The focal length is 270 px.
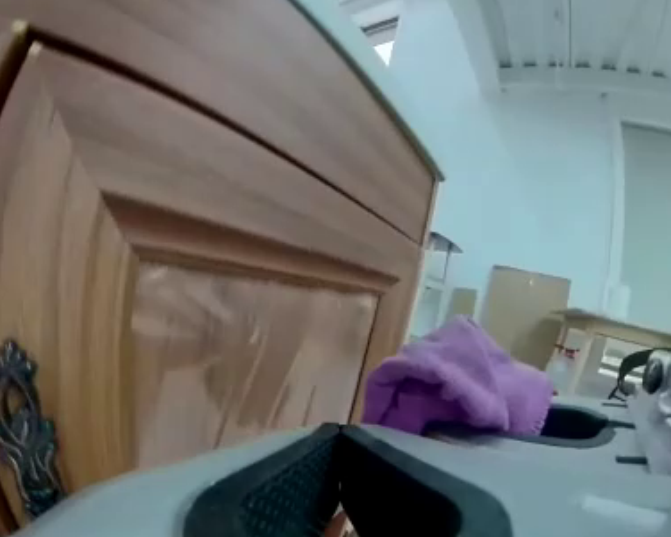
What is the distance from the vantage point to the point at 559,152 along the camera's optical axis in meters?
1.824

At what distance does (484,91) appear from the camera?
218.5 centimetres

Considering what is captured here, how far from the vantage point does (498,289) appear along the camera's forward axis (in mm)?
1979

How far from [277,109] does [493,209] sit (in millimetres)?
2468

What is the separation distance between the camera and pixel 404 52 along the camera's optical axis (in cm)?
286.8

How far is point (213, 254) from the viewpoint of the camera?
101mm

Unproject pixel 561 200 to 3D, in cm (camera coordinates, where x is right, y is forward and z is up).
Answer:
(181.7, 179.3, 58.8)

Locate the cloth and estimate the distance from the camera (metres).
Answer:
[457,382], 0.108 metres

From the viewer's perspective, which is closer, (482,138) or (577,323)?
(577,323)

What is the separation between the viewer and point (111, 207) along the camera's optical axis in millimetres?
68

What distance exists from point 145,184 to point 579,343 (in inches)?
79.15

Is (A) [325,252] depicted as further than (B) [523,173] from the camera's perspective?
No

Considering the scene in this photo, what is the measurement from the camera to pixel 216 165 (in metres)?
0.094

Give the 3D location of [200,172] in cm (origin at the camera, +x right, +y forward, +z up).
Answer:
(-4.8, 8.9, 3.5)

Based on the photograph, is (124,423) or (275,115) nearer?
(124,423)

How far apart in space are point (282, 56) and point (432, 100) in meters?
3.170

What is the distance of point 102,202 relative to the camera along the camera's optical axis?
6.6cm

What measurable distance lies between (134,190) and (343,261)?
4.58 inches
